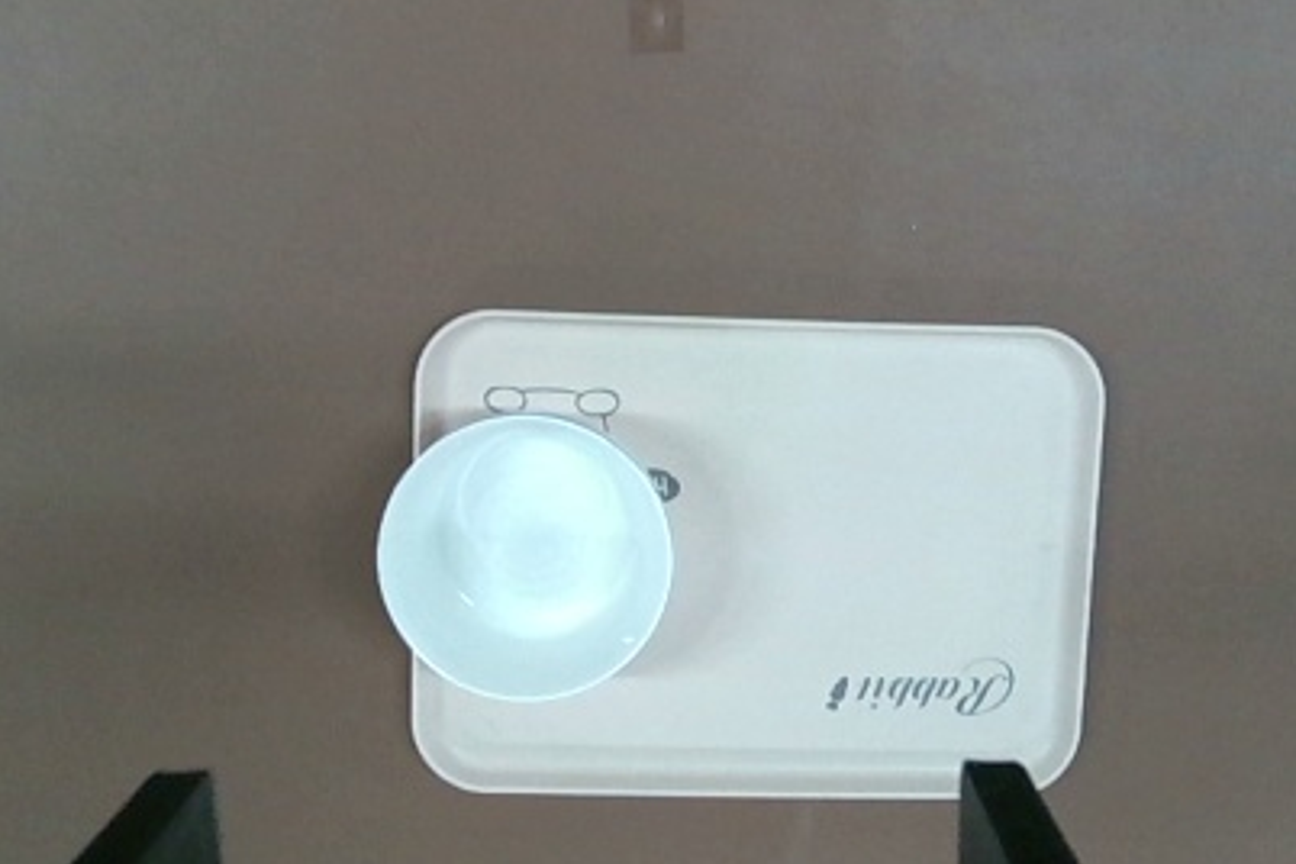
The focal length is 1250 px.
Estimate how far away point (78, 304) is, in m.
0.55
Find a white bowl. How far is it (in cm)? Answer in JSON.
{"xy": [523, 536], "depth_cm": 54.5}
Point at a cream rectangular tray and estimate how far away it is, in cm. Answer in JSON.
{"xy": [881, 488], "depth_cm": 56.5}
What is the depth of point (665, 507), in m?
0.56
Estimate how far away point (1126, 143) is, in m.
0.56
